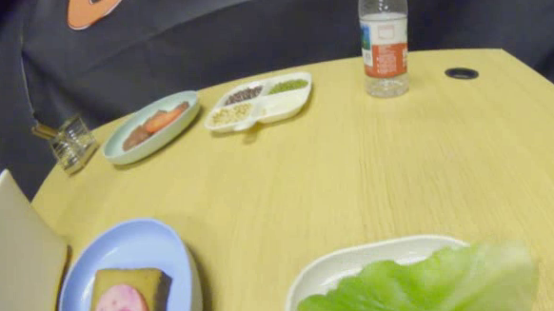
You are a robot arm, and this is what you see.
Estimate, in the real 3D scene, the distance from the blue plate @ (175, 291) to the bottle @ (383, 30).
40.1cm
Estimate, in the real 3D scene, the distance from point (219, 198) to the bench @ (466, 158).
27.1cm
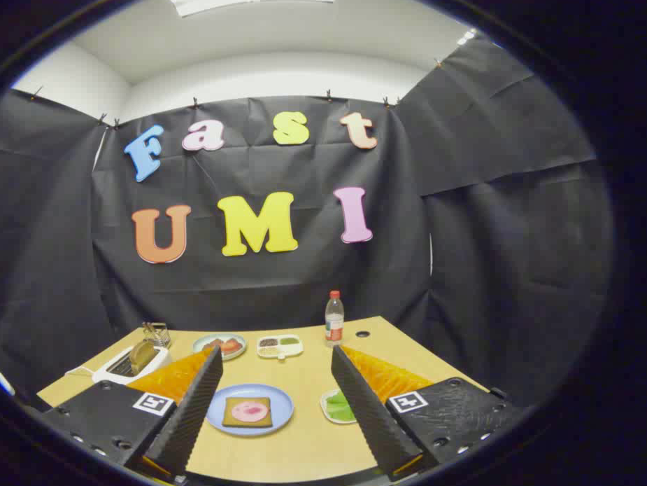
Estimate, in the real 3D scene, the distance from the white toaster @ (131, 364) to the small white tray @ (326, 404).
44.5cm
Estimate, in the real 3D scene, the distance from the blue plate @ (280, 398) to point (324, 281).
72.1cm
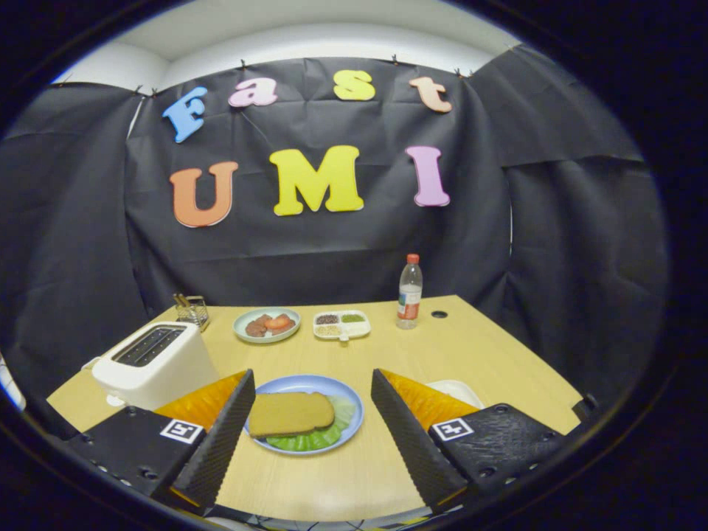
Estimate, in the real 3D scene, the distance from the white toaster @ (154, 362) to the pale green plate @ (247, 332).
40.0cm
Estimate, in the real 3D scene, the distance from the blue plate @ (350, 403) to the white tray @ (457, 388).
20.8cm
